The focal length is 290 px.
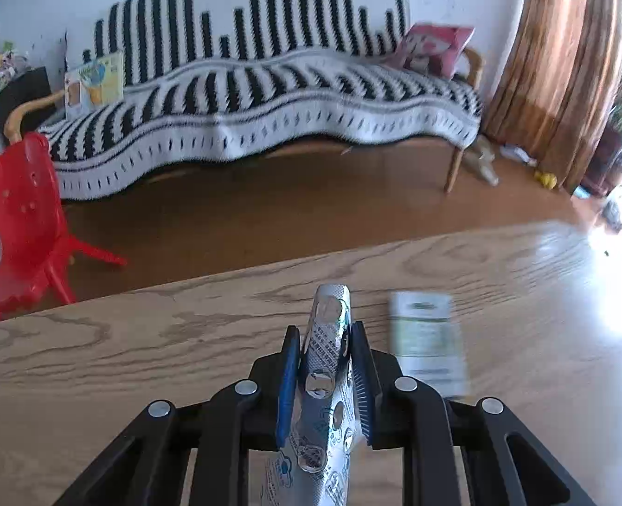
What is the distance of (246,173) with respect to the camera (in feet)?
4.114

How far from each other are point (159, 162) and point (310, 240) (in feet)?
1.781

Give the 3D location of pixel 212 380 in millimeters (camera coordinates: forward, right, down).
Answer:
(205, -81, 102)

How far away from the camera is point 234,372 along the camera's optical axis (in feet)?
0.693

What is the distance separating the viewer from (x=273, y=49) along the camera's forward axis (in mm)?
949

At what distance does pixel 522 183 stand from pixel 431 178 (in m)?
0.679

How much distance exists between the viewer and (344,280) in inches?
10.88

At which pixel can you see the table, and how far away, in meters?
(135,355), 0.212 meters

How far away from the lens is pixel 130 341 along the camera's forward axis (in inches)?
8.70

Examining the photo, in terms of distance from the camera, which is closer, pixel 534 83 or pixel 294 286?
pixel 294 286

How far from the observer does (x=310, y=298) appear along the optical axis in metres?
0.262

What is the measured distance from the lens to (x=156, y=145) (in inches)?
24.93

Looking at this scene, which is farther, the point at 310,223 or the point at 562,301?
the point at 310,223

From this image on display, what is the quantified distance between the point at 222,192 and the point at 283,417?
1.191 meters

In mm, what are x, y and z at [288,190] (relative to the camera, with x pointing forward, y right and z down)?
(1156, -93, -260)

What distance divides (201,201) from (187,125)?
20.29 inches

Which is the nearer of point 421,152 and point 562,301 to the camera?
point 562,301

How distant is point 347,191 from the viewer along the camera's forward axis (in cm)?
115.4
